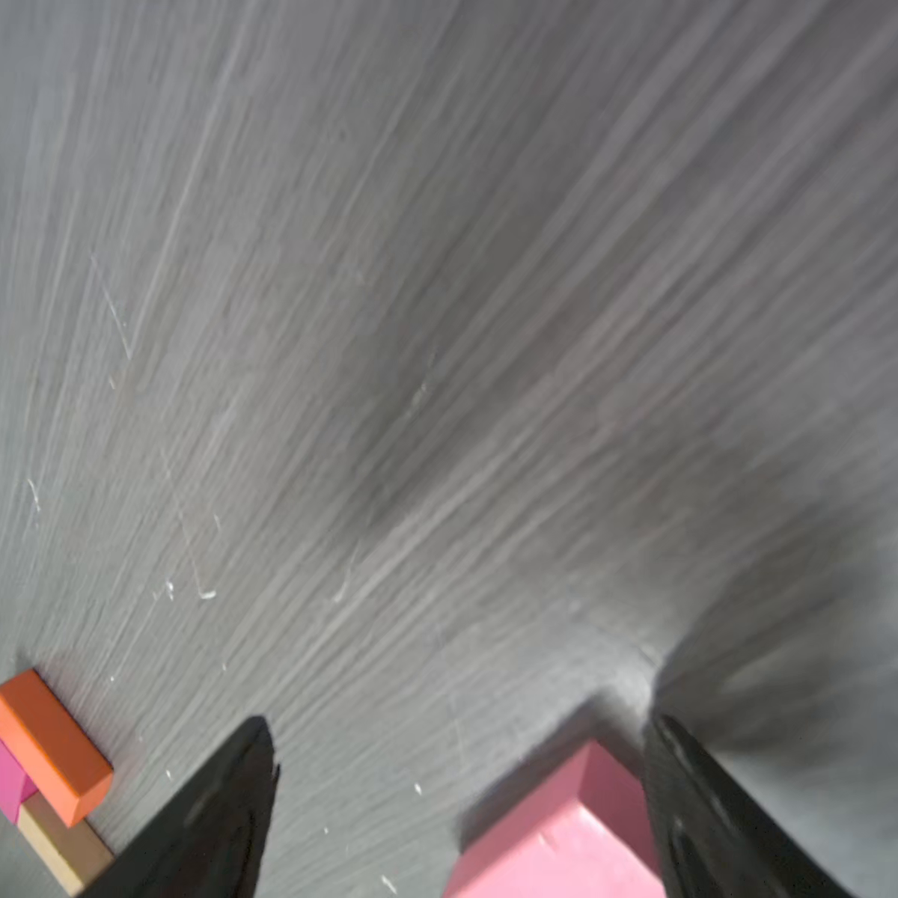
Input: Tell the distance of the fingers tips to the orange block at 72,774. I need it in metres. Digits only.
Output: 0.214
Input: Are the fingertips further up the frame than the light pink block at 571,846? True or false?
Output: True.
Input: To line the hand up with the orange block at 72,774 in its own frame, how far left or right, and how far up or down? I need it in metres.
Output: left 0.166, down 0.117
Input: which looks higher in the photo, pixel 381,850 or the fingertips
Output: The fingertips.
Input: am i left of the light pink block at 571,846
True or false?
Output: True.
